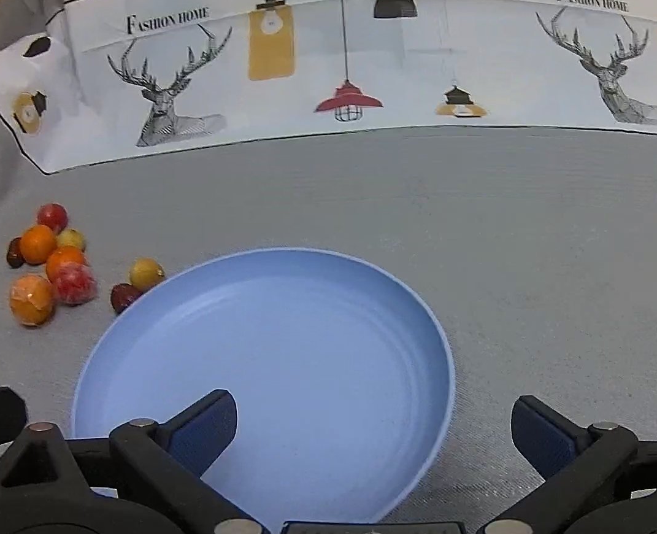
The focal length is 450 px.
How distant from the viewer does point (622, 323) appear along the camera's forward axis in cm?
24.8

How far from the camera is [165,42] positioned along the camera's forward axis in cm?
57.9

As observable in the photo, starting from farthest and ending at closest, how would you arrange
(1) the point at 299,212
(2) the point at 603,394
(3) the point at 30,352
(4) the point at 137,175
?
(4) the point at 137,175
(1) the point at 299,212
(3) the point at 30,352
(2) the point at 603,394

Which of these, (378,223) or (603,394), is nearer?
(603,394)

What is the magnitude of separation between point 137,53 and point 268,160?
0.321 m

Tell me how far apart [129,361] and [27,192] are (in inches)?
15.25

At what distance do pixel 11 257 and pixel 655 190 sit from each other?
62.3 centimetres

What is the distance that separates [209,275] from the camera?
291 millimetres

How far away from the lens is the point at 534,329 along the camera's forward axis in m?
0.256

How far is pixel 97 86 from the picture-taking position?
0.597 meters

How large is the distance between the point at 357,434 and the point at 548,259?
191mm

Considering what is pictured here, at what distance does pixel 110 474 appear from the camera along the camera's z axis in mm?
81

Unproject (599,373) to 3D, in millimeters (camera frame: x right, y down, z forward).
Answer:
(151, 59, 223)

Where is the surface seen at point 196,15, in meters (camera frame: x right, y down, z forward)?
(-0.193, -0.355, 0.568)

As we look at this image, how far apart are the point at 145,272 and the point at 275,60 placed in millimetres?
381

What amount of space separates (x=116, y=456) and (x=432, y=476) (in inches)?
6.17

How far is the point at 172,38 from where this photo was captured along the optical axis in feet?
1.896

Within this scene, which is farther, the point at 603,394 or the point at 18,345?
the point at 18,345

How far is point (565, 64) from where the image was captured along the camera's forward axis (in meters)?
0.530

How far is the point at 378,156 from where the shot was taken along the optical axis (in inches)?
17.68

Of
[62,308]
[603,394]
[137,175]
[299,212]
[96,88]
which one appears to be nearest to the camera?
[603,394]

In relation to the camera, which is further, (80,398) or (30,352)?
(30,352)

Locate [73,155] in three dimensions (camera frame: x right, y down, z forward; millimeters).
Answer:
(-351, -154, 553)
